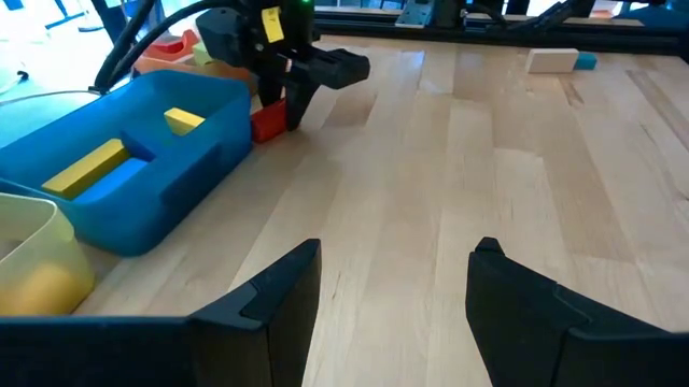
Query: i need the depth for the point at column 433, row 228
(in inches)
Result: 11 in
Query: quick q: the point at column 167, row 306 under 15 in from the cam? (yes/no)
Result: yes
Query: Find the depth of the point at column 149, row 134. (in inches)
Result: 14 in
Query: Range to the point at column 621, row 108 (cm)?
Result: 41 cm
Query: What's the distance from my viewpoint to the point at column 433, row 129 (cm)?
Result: 39 cm
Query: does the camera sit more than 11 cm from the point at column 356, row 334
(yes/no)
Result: yes
